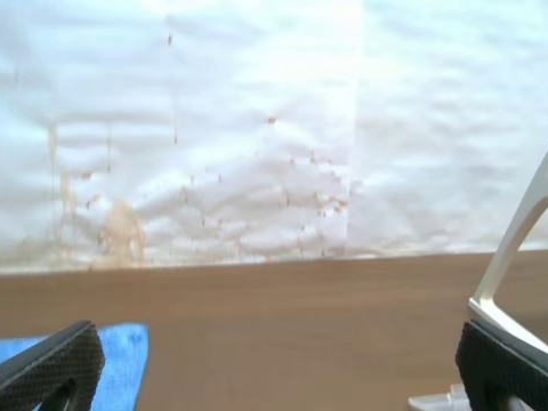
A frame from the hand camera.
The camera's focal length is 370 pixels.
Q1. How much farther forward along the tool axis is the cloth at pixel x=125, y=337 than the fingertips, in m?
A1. Around 0.245 meters forward.

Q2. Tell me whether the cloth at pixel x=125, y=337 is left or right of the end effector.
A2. Left.

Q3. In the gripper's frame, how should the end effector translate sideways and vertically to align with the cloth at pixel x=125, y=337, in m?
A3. Shift 0.192 meters left and 0.266 meters down.

